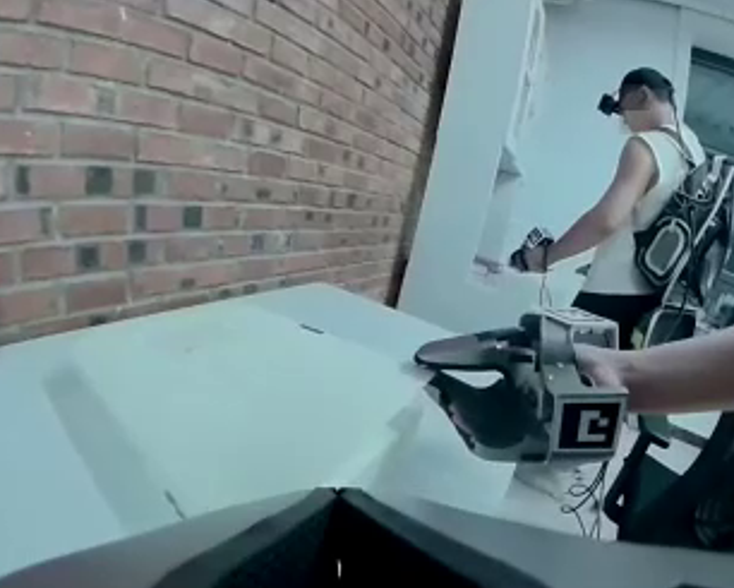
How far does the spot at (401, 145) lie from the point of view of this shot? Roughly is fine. 126 centimeters
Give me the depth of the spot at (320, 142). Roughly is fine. 88 centimeters
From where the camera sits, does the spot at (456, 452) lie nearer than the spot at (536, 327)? No
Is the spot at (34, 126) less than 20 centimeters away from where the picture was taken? No
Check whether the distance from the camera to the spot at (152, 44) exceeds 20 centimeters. Yes
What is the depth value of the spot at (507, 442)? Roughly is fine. 29 centimeters
